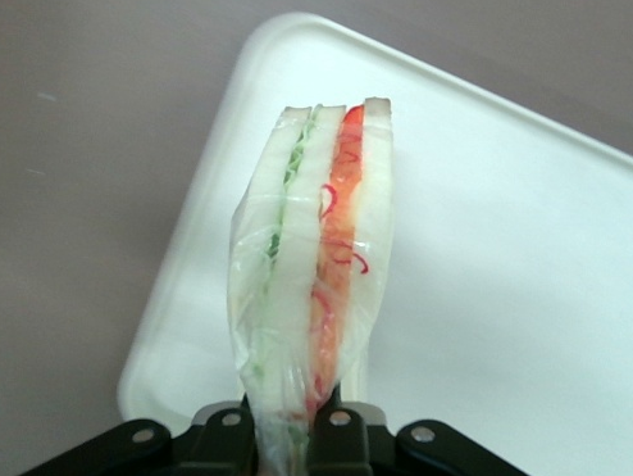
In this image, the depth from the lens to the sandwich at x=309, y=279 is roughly 13.2cm.
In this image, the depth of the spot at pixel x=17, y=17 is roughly 27.4cm.
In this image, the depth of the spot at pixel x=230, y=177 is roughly 28.7cm.
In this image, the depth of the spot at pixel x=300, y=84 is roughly 27.7cm.
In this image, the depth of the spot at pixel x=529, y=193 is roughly 28.6cm.
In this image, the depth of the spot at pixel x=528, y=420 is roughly 31.3cm.
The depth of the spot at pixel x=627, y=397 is 30.9cm.
